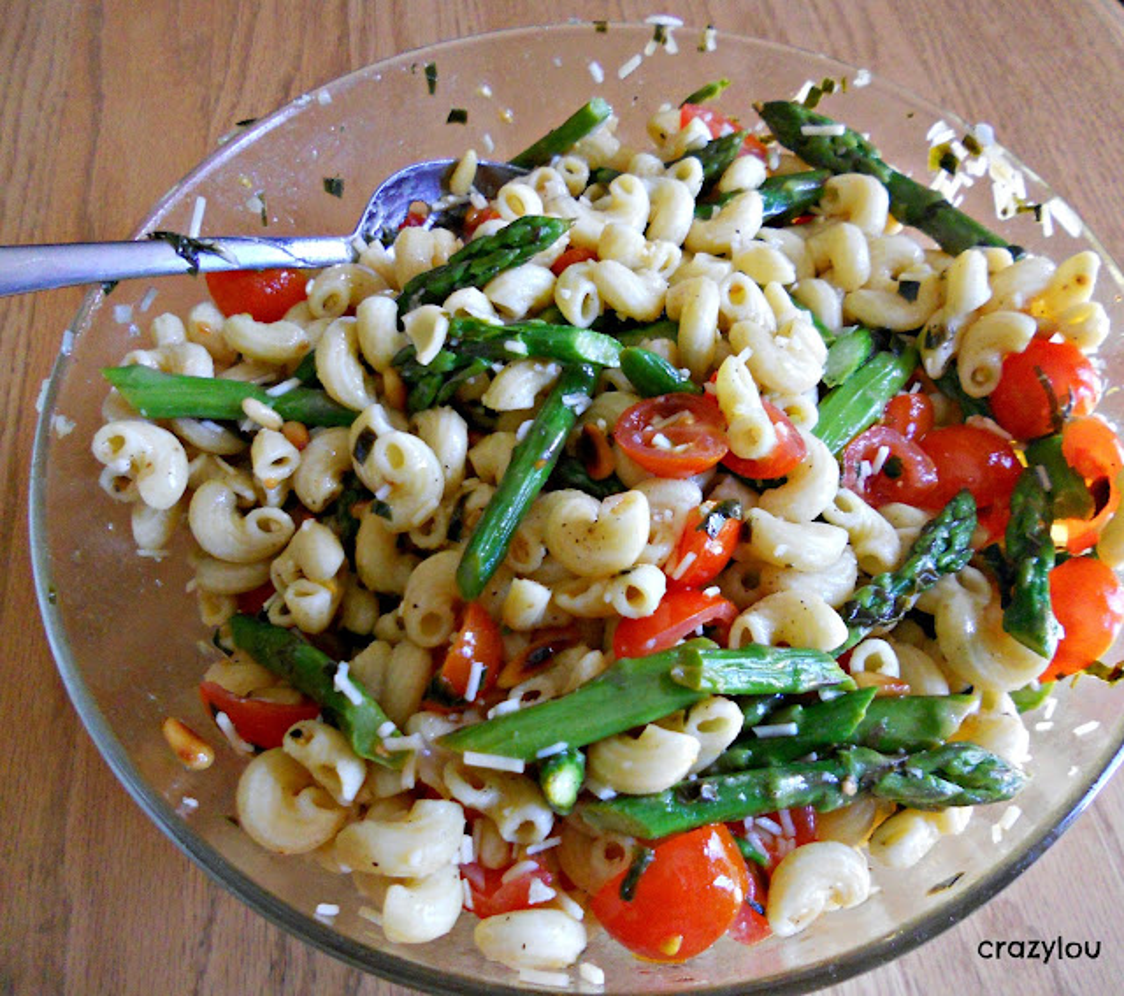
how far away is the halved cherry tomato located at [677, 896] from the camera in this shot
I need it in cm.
23.2 cm
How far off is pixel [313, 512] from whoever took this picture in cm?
27.7 cm
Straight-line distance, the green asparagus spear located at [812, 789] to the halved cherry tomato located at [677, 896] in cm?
2.8 cm
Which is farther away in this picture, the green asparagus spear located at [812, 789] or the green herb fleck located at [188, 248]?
The green herb fleck
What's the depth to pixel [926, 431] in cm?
28.8 cm
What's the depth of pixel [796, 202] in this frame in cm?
31.4 cm
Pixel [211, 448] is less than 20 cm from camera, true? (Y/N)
N
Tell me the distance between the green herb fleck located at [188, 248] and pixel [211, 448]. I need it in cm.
3.7 cm
